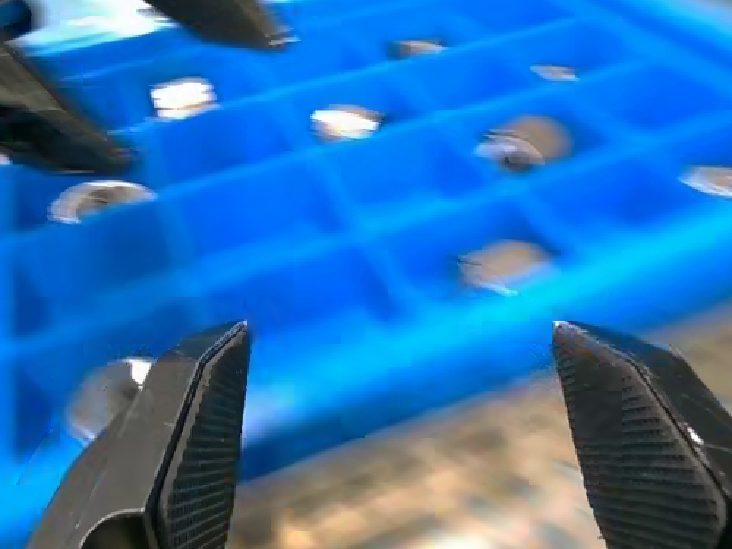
Q1. Compute the depth difference, point (372, 72) minus point (261, 2). In centimeters, please.
A1. About 9.7 cm.

Q2. Is point (208, 82) or point (24, 491) the nearer one?
A2. Point (24, 491).

Q3. How far does the camera sit from point (671, 498)? In centimeters, please.
A3. About 7.0 cm.

Q4. How much distance separates the camera from point (92, 454)? In centimeters, please.
A4. About 6.5 cm.

Q5. How far off is point (538, 227) from whoever took this picture? In centimeters, please.
A5. About 18.6 cm.

